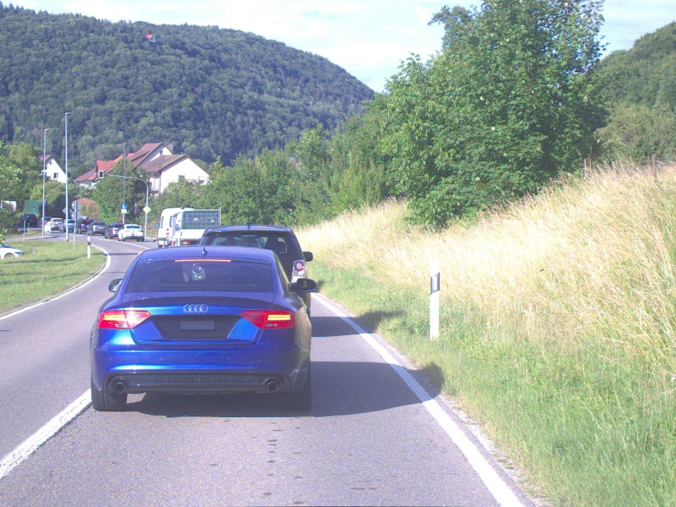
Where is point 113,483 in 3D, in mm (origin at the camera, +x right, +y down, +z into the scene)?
(-1378, 1397, 8871)

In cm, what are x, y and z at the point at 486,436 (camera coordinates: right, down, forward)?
(113, 138, 1104)

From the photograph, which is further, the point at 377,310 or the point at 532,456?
the point at 377,310

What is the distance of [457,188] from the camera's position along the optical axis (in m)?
47.9

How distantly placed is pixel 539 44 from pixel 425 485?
105 ft

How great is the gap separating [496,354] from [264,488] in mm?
7259

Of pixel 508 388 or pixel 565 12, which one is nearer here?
pixel 508 388

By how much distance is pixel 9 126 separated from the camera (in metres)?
71.5

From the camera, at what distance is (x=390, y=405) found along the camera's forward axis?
12.9 meters

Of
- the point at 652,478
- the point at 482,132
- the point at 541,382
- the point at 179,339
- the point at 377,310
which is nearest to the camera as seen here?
the point at 652,478

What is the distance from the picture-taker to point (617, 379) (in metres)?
12.7

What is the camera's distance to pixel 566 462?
8990 mm

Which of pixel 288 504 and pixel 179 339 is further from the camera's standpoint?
pixel 179 339

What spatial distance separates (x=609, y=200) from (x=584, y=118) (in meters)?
9.06

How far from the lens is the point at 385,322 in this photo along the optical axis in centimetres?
2329

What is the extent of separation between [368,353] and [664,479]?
10.2 metres

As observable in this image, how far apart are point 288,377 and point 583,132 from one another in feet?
99.2

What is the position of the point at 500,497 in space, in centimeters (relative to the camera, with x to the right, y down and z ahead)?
(93, 140, 833)

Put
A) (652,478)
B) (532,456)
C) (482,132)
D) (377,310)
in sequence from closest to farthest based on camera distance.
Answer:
(652,478), (532,456), (377,310), (482,132)

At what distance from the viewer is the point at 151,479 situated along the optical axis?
890cm

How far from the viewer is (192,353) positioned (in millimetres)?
11011

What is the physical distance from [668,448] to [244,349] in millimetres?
3485

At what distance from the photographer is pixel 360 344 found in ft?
64.5
